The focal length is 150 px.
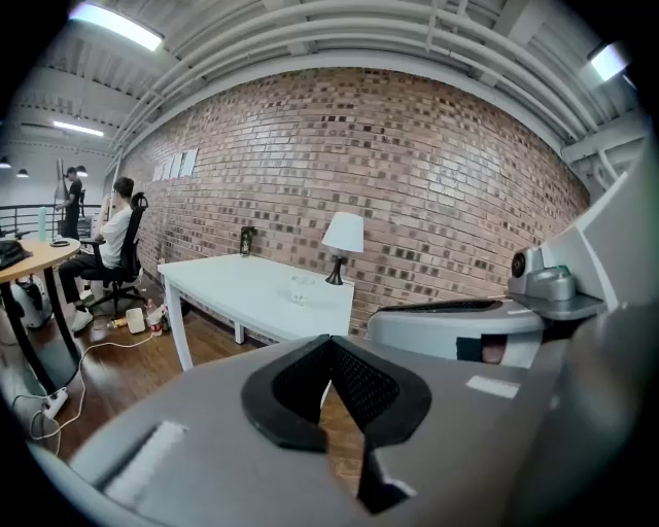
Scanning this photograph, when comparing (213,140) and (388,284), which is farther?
(213,140)

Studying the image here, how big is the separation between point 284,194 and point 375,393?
108.9 cm

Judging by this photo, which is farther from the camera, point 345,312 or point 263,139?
point 263,139

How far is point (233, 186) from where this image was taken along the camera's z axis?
1.044 m

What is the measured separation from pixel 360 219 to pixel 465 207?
0.711 m

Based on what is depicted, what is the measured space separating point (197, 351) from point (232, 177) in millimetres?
1425

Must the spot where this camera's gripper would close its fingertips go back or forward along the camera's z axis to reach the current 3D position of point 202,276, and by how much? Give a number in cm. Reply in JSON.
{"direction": "forward", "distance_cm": 42.1}

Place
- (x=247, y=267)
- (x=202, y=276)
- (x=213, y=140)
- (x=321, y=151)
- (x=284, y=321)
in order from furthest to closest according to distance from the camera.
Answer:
(x=213, y=140) > (x=321, y=151) > (x=247, y=267) > (x=202, y=276) > (x=284, y=321)

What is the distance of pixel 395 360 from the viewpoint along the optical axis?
0.071m

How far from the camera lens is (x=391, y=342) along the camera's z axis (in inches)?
2.79

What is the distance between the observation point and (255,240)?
1.047 m

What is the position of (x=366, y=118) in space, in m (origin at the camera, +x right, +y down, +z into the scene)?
(0.248, -0.949, 0.802)

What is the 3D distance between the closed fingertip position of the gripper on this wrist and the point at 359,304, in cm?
88.9

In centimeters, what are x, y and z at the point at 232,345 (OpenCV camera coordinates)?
(-82.8, 72.4, 111.4)

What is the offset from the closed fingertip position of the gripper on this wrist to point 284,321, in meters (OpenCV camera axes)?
(-0.132, 0.117, 0.302)

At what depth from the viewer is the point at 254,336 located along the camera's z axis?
3.878 feet

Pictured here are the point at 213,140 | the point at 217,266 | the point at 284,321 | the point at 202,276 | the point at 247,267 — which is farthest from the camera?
the point at 213,140

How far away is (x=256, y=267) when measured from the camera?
0.827m

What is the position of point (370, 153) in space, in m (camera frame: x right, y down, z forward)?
(0.256, -0.666, 0.832)

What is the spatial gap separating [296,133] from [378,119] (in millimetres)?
570

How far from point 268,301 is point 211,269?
1.257ft

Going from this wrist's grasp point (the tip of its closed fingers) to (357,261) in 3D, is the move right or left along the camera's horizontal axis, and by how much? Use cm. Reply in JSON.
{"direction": "right", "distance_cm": 16.7}

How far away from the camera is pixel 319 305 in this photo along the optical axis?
560mm

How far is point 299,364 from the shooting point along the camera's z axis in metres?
0.073

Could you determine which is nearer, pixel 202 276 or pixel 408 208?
pixel 202 276

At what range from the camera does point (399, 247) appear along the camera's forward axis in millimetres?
868

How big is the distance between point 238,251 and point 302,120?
1.082 meters
